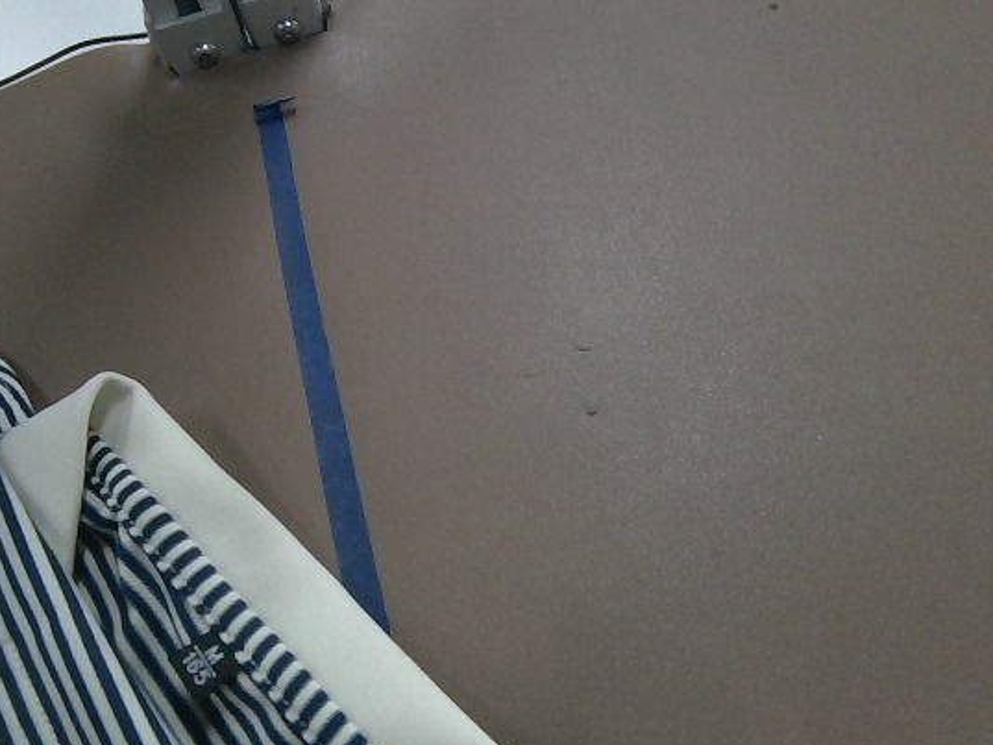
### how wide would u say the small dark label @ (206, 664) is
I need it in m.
Best guess: 0.014 m.

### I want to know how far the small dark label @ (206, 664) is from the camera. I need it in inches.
Its depth is about 8.5 in.

